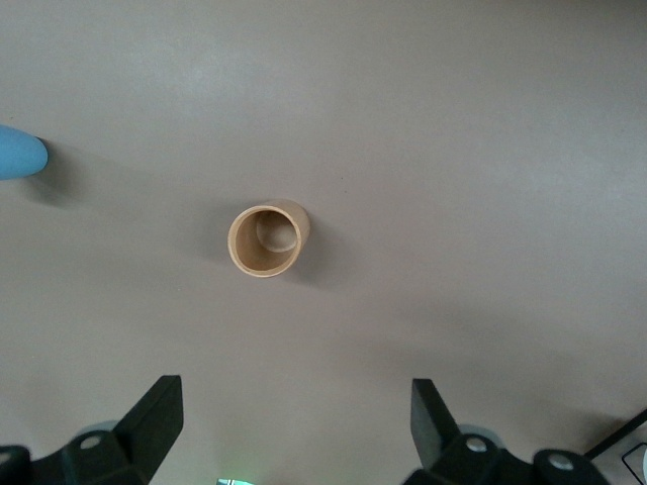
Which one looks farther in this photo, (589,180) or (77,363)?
(77,363)

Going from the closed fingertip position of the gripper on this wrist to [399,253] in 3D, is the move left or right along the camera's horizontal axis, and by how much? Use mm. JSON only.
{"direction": "right", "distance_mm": 115}

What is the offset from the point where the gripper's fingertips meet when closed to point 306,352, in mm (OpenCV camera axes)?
(-18, 103, 424)

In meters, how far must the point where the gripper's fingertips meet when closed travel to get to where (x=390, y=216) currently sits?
0.406

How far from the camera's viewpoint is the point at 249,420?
614mm

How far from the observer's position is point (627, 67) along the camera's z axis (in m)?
0.497

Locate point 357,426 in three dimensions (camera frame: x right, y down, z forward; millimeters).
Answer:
(49, 286, 608)

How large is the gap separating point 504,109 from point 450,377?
38.8 centimetres

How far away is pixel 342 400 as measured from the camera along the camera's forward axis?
60.0 cm

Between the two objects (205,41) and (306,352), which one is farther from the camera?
(306,352)

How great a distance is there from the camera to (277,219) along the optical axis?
545 mm

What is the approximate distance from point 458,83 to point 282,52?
234mm

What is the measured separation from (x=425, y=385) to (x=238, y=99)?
48.3 cm

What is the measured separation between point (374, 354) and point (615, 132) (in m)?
0.445

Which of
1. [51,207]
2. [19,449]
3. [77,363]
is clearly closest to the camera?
[19,449]

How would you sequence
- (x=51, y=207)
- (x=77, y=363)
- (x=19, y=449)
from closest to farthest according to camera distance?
1. (x=19, y=449)
2. (x=51, y=207)
3. (x=77, y=363)

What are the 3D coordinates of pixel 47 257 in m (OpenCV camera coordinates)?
(-0.416, 0.020, 0.577)

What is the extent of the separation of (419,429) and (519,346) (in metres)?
0.510

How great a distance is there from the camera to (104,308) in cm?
58.8

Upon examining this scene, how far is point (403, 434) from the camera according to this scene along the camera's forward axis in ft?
1.991

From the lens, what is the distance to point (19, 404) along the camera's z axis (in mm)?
626

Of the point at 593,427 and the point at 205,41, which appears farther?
the point at 593,427

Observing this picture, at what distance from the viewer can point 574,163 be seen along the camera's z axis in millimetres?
522

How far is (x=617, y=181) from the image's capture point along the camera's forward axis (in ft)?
1.718

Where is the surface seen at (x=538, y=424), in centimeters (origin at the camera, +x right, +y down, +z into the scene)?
(32.5, 27.7, 59.4)

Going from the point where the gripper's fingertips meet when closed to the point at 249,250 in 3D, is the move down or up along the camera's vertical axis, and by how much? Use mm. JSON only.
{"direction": "up", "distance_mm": 52}

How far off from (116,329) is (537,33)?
0.719 m
